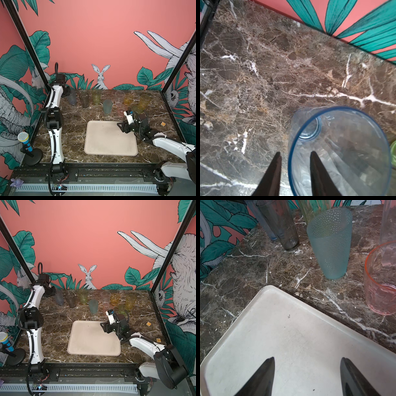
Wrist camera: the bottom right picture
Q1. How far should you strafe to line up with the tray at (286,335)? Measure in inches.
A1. left by 1.6 inches

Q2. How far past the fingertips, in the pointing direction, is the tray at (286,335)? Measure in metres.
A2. approximately 0.124 metres

